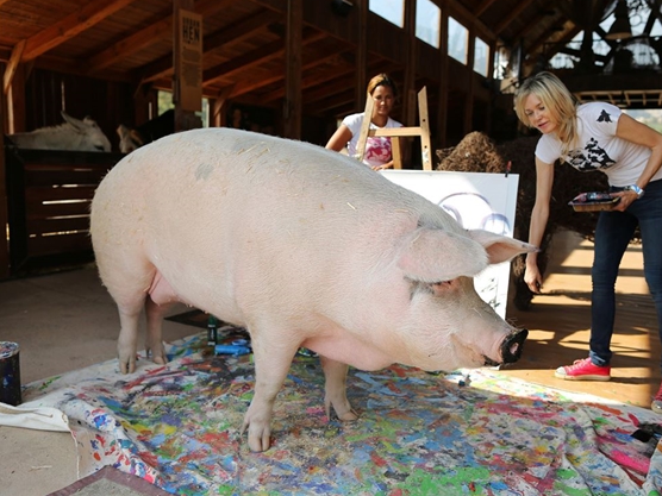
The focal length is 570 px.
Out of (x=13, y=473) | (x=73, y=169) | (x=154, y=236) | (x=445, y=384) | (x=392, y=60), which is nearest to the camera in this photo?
(x=13, y=473)

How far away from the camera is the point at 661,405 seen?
2592 mm

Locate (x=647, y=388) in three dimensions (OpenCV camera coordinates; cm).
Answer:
(167, 74, 293)

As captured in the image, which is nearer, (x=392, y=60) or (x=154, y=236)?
(x=154, y=236)

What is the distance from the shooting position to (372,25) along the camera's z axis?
949cm

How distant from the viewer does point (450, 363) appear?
1.70m

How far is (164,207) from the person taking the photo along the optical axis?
91.0 inches

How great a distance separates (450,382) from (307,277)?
135 centimetres

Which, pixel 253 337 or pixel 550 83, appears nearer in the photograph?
pixel 253 337

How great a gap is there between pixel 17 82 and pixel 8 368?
24.4 feet

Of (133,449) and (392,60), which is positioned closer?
(133,449)

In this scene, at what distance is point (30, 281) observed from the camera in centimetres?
495

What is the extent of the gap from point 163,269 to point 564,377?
2148 millimetres

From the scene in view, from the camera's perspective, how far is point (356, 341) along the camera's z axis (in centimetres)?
200

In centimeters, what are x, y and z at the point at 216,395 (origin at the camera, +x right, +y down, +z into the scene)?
(-52, 67, 263)

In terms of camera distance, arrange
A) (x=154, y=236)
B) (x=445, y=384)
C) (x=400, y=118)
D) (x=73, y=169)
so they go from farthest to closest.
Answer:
(x=400, y=118) > (x=73, y=169) > (x=445, y=384) > (x=154, y=236)

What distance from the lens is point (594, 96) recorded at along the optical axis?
56.5 feet

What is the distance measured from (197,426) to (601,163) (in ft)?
7.09

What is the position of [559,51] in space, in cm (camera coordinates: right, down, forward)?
(737, -635, 1813)

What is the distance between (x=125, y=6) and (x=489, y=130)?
10945 mm

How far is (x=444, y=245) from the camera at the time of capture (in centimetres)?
160

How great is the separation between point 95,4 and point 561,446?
24.6ft

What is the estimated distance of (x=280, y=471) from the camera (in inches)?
79.3
